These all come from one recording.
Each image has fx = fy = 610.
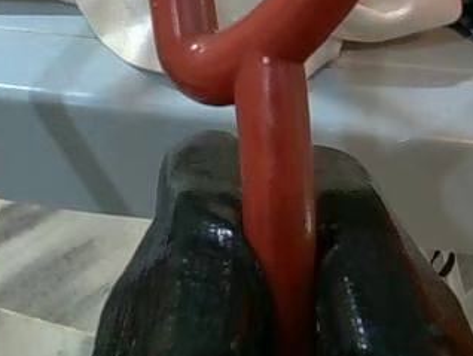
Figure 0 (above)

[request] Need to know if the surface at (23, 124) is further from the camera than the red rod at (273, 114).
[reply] Yes.
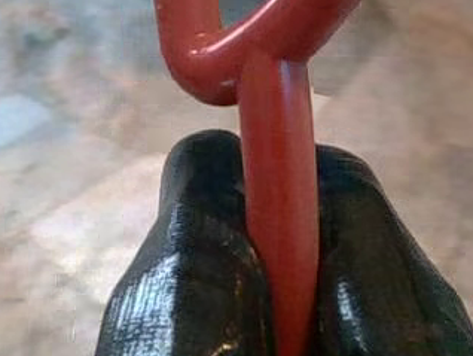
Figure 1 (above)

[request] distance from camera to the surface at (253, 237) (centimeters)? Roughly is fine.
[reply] 7
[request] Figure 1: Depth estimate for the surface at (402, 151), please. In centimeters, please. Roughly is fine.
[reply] 88
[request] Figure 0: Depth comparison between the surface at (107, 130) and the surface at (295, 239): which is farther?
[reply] surface at (107, 130)
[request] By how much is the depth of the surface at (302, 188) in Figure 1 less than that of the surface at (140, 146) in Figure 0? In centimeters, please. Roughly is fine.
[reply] 11
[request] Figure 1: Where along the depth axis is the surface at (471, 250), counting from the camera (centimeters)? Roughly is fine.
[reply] 82
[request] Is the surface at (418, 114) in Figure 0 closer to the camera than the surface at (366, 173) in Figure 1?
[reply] No.
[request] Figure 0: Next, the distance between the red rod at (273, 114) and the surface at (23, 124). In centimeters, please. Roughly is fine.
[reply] 13
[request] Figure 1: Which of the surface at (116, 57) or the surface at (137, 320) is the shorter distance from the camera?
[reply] surface at (137, 320)
